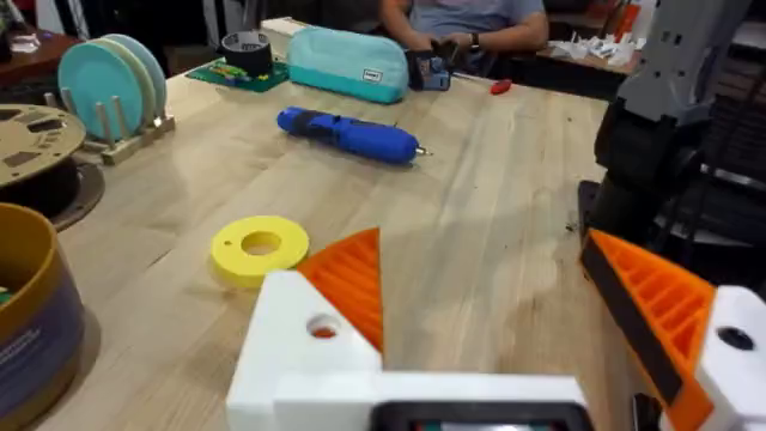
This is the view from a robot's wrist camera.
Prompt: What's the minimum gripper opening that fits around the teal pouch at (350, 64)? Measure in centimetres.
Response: My estimate is 10.2 cm.

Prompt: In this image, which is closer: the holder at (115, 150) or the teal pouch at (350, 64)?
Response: The holder is closest.

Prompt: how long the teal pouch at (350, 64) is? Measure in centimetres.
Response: close to 22.3 cm

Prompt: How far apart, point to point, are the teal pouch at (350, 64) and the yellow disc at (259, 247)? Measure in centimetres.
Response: Somewhere around 45.3 cm.

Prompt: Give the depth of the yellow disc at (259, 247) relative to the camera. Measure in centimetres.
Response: Somewhere near 42.7 cm.

